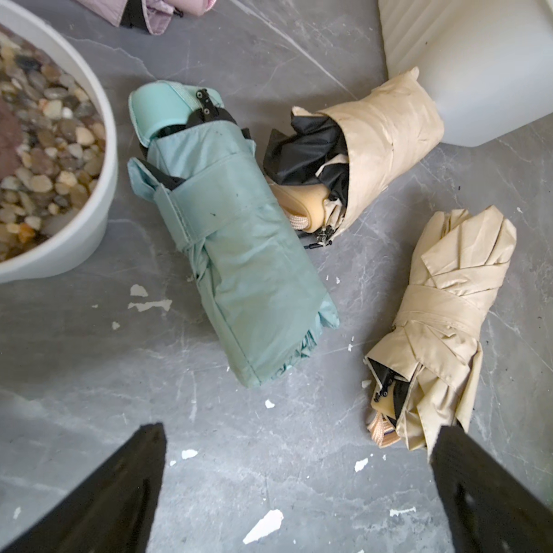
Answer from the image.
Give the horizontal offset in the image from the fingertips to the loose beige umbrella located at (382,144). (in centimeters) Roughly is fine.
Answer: right by 6 centimeters
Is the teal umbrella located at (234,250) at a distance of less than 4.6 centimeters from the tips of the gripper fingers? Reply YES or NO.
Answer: NO
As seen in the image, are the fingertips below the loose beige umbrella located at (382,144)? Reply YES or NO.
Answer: YES
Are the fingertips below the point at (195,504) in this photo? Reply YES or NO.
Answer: NO
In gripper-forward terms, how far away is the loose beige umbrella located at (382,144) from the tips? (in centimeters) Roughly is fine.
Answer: 15 centimeters
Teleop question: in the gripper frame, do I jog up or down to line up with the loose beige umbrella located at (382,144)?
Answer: up
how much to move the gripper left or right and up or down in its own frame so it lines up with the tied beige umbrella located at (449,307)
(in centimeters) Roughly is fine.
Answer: right by 11 centimeters and down by 4 centimeters
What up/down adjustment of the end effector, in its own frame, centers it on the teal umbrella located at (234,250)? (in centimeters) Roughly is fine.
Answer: up by 2 centimeters
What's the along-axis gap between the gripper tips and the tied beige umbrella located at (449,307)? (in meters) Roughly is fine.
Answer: 0.12 meters
